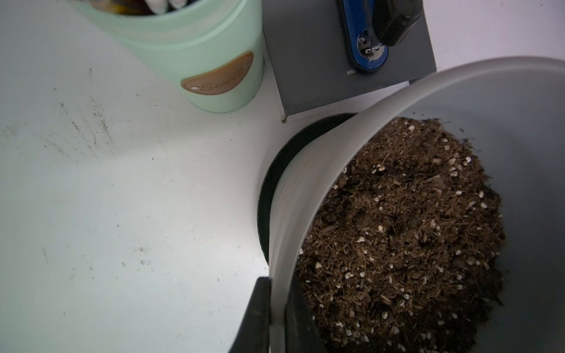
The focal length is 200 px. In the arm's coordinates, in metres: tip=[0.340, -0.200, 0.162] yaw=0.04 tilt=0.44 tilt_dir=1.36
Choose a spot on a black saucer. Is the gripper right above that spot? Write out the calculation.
Black saucer: pixel (268, 189)
Going straight down, the gripper lands at: (279, 286)
Error right in the picture ~ 0.005 m (as if seen from straight overhead; perspective puts the point's pixel left of the landing spot)
Error up in the picture ~ 0.027 m
Picture right, in the arm's axes = (cos(yaw), sin(yaw)) = (cos(0.04), sin(0.04)) = (0.999, 0.040)
Picture up, in the arm's axes = (-sin(yaw), cos(yaw)) = (-0.040, 0.999)
Move = error right * picture right + error up * picture up = 0.005 * (0.999, 0.040) + 0.027 * (-0.040, 0.999) = (0.004, 0.027) m
New position = tip + move = (0.340, -0.200) + (0.004, 0.027) = (0.344, -0.173) m
Distance to move = sqrt(0.004**2 + 0.027**2) = 0.027 m
Lined up (within 0.02 m)? 0.027 >= 0.02, so no
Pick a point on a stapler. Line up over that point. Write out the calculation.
Stapler: pixel (367, 46)
Going straight down, the gripper lands at: (279, 286)
Error right in the picture ~ 0.098 m
Error up in the picture ~ 0.162 m
Picture right, in the arm's axes = (cos(yaw), sin(yaw)) = (cos(0.04), sin(0.04)) = (0.999, 0.040)
Picture up, in the arm's axes = (-sin(yaw), cos(yaw)) = (-0.040, 0.999)
Move = error right * picture right + error up * picture up = 0.098 * (0.999, 0.040) + 0.162 * (-0.040, 0.999) = (0.091, 0.166) m
New position = tip + move = (0.340, -0.200) + (0.091, 0.166) = (0.431, -0.034) m
Distance to move = sqrt(0.091**2 + 0.166**2) = 0.189 m
Lined up to begin with (within 0.02 m)? 0.189 >= 0.02, so no
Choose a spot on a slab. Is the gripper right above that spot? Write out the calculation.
Slab: pixel (308, 61)
Going straight down, the gripper lands at: (279, 286)
Error right in the picture ~ 0.043 m
Error up in the picture ~ 0.151 m
Picture right, in the arm's axes = (cos(yaw), sin(yaw)) = (cos(0.04), sin(0.04)) = (0.999, 0.040)
Picture up, in the arm's axes = (-sin(yaw), cos(yaw)) = (-0.040, 0.999)
Move = error right * picture right + error up * picture up = 0.043 * (0.999, 0.040) + 0.151 * (-0.040, 0.999) = (0.037, 0.153) m
New position = tip + move = (0.340, -0.200) + (0.037, 0.153) = (0.377, -0.047) m
Distance to move = sqrt(0.037**2 + 0.153**2) = 0.157 m
Lined up (within 0.02 m)? 0.157 >= 0.02, so no
